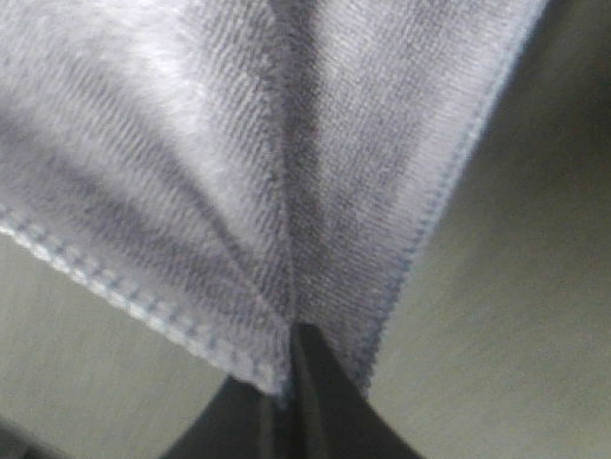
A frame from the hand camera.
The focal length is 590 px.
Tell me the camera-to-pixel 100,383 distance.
9.9 inches
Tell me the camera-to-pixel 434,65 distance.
5.9 inches
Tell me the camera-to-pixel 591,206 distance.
6.7 inches
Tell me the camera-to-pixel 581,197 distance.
6.7 inches
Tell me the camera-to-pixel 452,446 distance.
8.9 inches
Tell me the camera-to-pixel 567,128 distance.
6.4 inches
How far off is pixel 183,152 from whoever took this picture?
5.7 inches
